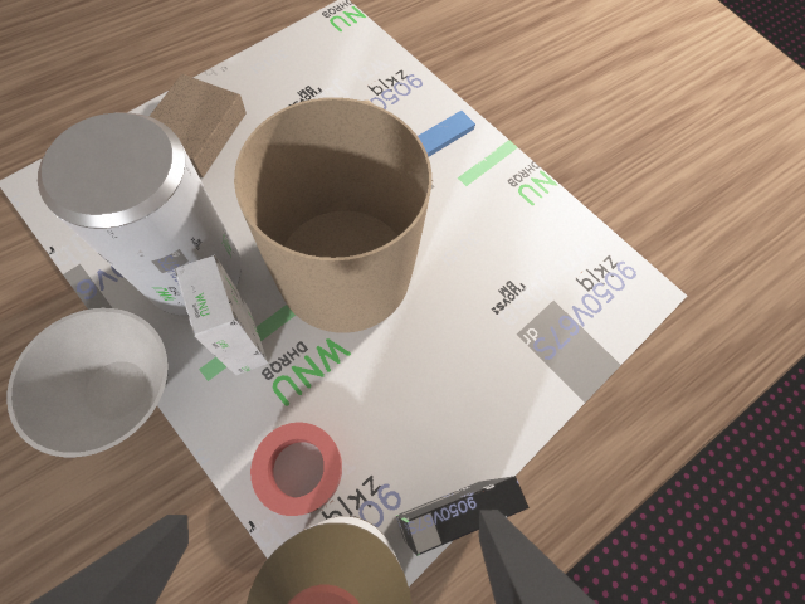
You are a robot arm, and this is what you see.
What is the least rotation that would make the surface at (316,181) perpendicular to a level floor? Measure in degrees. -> 1
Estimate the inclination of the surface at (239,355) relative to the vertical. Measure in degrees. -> 0
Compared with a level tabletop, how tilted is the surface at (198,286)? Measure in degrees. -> 0
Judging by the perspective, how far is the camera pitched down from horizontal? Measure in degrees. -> 68
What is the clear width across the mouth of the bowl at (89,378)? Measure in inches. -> 3.2
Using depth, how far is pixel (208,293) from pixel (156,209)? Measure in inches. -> 1.8
